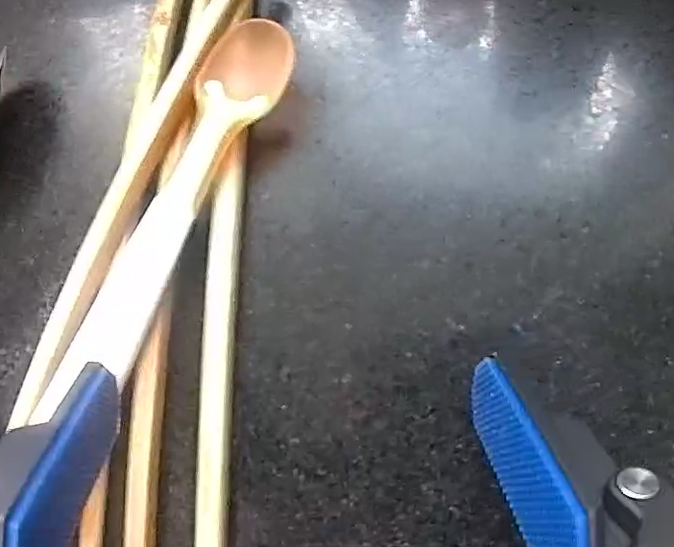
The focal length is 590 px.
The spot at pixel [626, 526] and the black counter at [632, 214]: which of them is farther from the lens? black counter at [632, 214]
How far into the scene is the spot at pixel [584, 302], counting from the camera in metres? 0.136
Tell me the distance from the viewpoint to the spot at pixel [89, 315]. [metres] 0.143
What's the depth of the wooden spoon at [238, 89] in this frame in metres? 0.146
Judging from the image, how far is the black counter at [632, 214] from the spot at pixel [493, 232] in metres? 0.037
